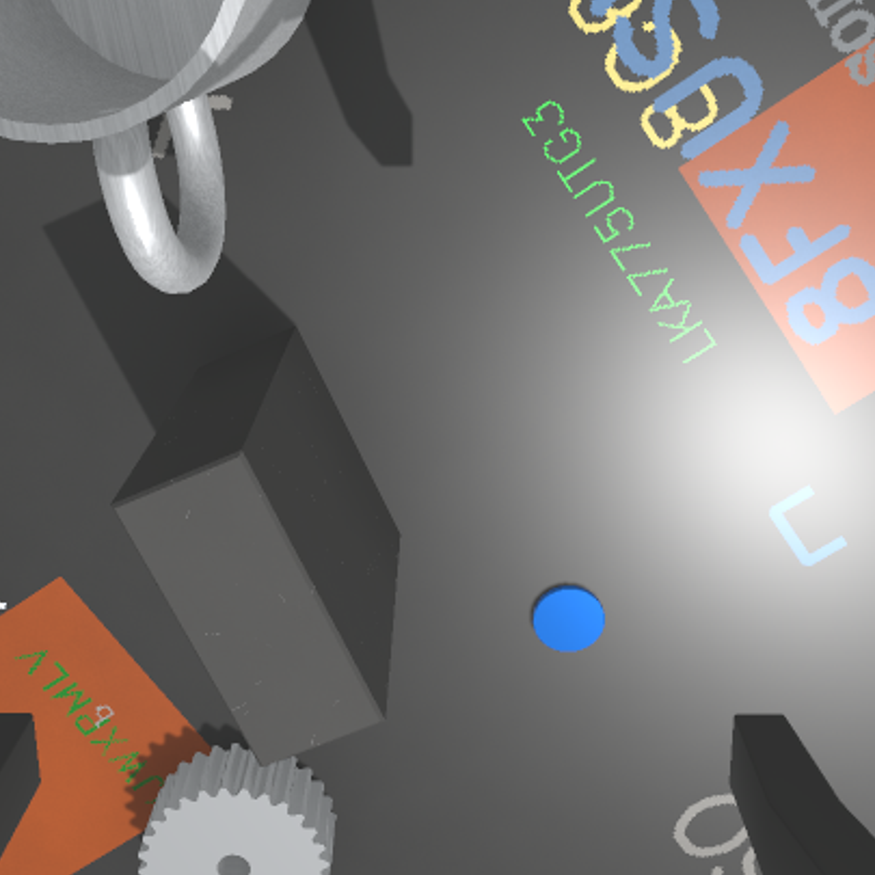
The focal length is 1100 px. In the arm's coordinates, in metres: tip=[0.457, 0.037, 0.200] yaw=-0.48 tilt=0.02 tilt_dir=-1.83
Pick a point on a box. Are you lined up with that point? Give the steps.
Box: pixel (271, 547)
Where the gripper would land: (411, 397)
Error right in the picture ≈ -0.025 m
Error up in the picture ≈ 0.000 m
Picture right, in the arm's axes = (cos(yaw), sin(yaw)) = (cos(-0.48), sin(-0.48)) = (0.887, -0.462)
Picture up, in the arm's axes = (-sin(yaw), cos(yaw)) = (0.462, 0.887)
Move = error right · picture right + error up · picture up = -0.025 · (0.887, -0.462) + 0.000 · (0.462, 0.887) = (-0.022, 0.012) m
New position = tip + move = (0.457, 0.037) + (-0.022, 0.012) = (0.435, 0.049) m
Length of the move = √((-0.022)² + 0.012²) = 0.025 m
Lined up (within 0.02 m)? 0.025 ≥ 0.02, so no
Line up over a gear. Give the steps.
Gear: pixel (238, 835)
Where the gripper would land: (411, 397)
Error right in the picture ≈ -0.050 m
Error up in the picture ≈ -0.123 m
Picture right, in the arm's axes = (cos(yaw), sin(yaw)) = (cos(-0.48), sin(-0.48)) = (0.887, -0.462)
Picture up, in the arm's axes = (-sin(yaw), cos(yaw)) = (0.462, 0.887)
Move = error right · picture right + error up · picture up = -0.050 · (0.887, -0.462) + (-0.123) · (0.462, 0.887) = (-0.101, -0.086) m
New position = tip + move = (0.457, 0.037) + (-0.101, -0.086) = (0.356, -0.049) m
Length of the move = √((-0.101)² + (-0.086)²) = 0.133 m
Lined up before the move (within 0.02 m)? 0.133 ≥ 0.02, so no
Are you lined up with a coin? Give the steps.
Coin: pixel (569, 618)
Where the gripper would land: (411, 397)
Error right in the picture ≈ 0.042 m
Error up in the picture ≈ -0.066 m
Picture right, in the arm's axes = (cos(yaw), sin(yaw)) = (cos(-0.48), sin(-0.48)) = (0.887, -0.462)
Picture up, in the arm's axes = (-sin(yaw), cos(yaw)) = (0.462, 0.887)
Move = error right · picture right + error up · picture up = 0.042 · (0.887, -0.462) + (-0.066) · (0.462, 0.887) = (0.007, -0.078) m
New position = tip + move = (0.457, 0.037) + (0.007, -0.078) = (0.464, -0.041) m
Length of the move = √(0.007² + (-0.078)²) = 0.078 m
Lined up (within 0.02 m)? 0.078 ≥ 0.02, so no
